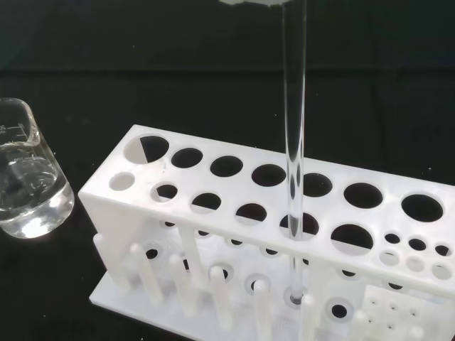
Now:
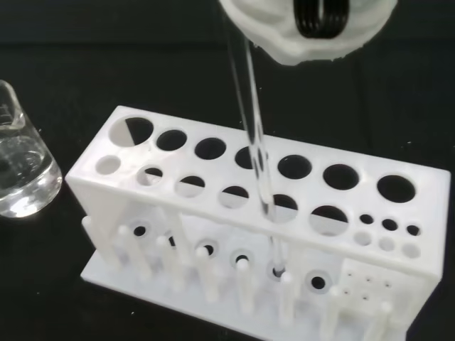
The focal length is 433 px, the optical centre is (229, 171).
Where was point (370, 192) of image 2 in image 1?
[394, 211]
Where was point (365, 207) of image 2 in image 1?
[390, 226]
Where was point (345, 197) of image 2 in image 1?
[369, 215]
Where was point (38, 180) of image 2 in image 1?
[50, 201]
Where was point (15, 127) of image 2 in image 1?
[31, 144]
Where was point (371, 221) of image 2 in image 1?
[397, 240]
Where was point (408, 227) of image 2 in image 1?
[437, 247]
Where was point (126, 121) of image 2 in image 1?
[141, 139]
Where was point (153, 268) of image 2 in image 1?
[165, 292]
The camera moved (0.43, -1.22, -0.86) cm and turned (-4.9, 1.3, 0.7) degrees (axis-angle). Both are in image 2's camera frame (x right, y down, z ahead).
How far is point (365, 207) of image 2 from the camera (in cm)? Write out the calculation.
In image 1: (390, 226)
Lens distortion: small
Corrected for the turn = (390, 226) rotated by (4.9, -1.3, -0.7) degrees = (378, 187)
Shift in y = 187 - 207 = -20 px
Pixels from centre = 187 - 171 = 16 px
Depth = (focal length * move down - pixels from centre * move ahead) / shift = (433 * (-1.22) - 16 * (-0.86)) / (-20) = (-528.26 - (-13.76)) / (-20) = -514.5 / (-20) = 25.7 cm
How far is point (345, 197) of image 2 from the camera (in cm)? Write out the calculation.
In image 1: (369, 215)
Lens distortion: small
Corrected for the turn = (369, 215) rotated by (4.9, -1.3, -0.7) degrees = (358, 176)
Shift in y = 176 - 197 = -21 px
Pixels from centre = 176 - 171 = 5 px
Depth = (focal length * move down - pixels from centre * move ahead) / shift = (433 * (-1.22) - 5 * (-0.86)) / (-21) = (-528.26 - (-4.3)) / (-21) = -523.96 / (-21) = 25.0 cm
